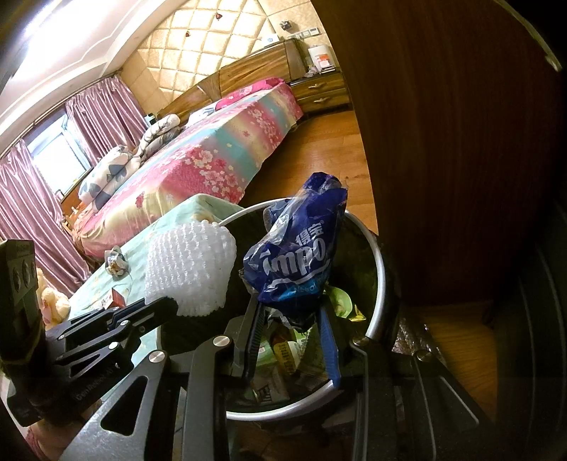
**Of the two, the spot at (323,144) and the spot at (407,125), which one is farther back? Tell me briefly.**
The spot at (323,144) lies farther out.

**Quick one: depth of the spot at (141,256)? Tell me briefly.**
The depth is 13.2 inches.

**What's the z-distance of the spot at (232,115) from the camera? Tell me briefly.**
41.0 inches.

